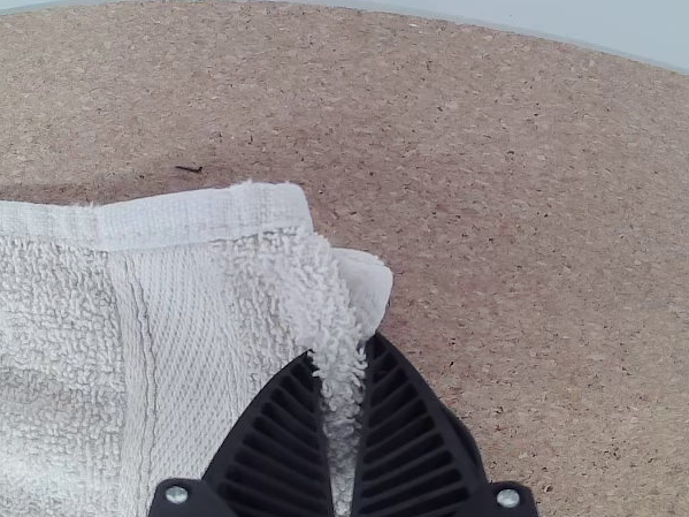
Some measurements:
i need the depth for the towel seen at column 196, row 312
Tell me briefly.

Along the camera's viewing axis, the towel seen at column 196, row 312 is 4.9 in out.

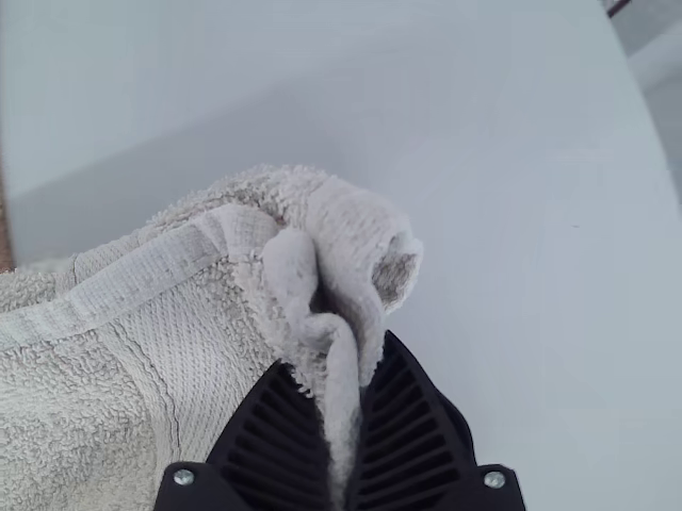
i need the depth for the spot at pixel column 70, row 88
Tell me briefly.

Along the camera's viewing axis, the spot at pixel column 70, row 88 is 5.4 in out.

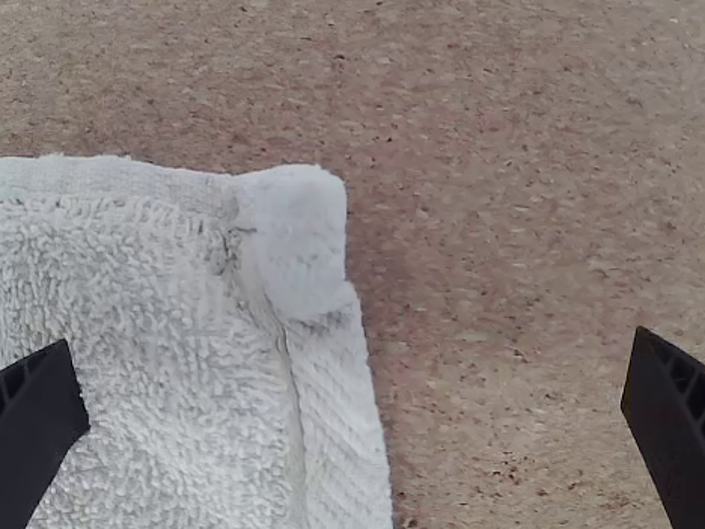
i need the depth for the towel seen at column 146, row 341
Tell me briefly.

Along the camera's viewing axis, the towel seen at column 146, row 341 is 4.9 in out.

